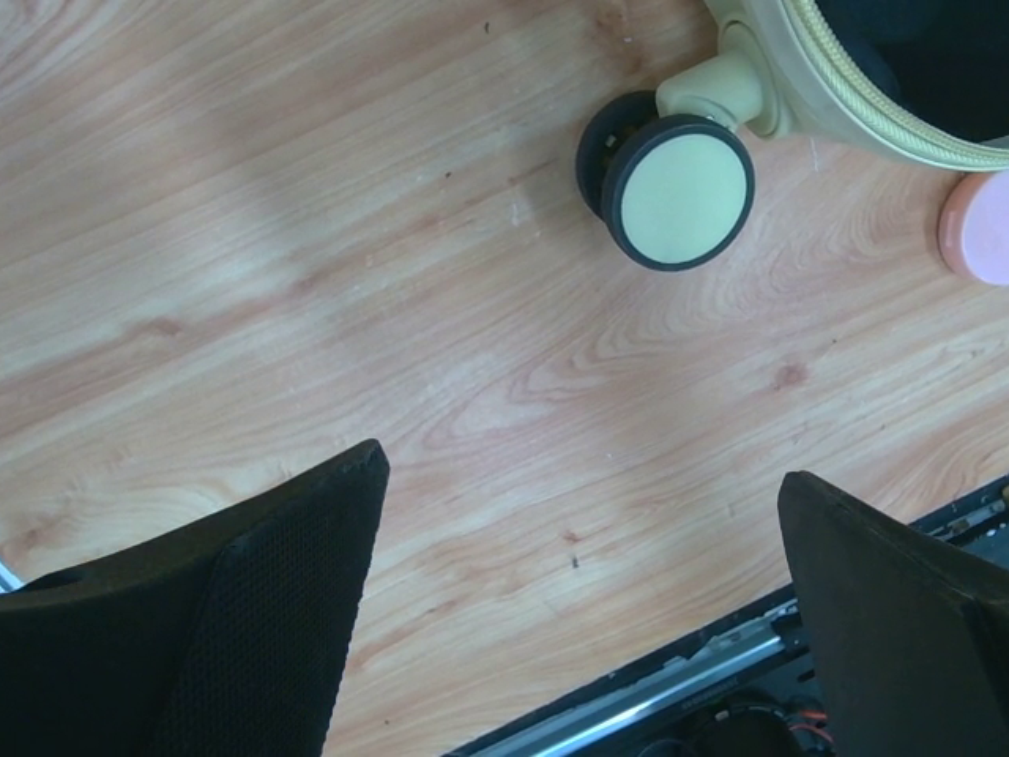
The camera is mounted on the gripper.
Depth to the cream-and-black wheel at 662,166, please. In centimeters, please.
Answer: About 22.7 centimeters.
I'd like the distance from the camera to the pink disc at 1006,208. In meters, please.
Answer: Estimated at 0.301 meters.
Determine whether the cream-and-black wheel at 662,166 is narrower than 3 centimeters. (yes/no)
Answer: No.
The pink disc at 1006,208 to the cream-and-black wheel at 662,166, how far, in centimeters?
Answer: Somewhere around 17.8 centimeters.
